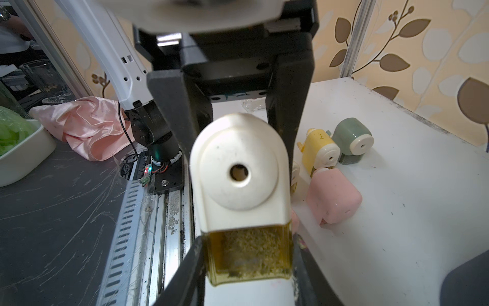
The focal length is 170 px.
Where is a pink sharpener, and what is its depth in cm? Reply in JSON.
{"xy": [333, 199], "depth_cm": 25.5}
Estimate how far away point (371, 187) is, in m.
0.352
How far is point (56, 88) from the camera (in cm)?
61.4
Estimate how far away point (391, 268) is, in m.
0.253
